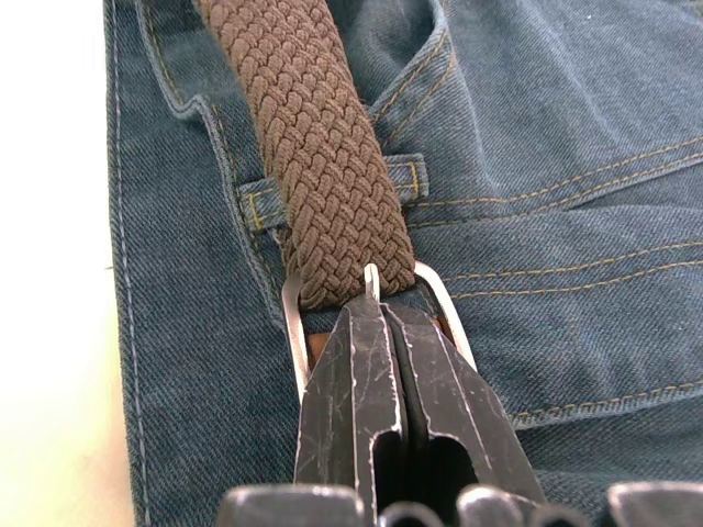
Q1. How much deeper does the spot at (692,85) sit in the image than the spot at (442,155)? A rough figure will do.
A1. 37mm

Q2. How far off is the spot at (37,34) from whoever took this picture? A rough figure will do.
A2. 143mm

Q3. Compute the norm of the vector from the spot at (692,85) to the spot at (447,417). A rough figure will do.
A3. 183mm

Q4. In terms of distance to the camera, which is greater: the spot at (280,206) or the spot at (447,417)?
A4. the spot at (280,206)

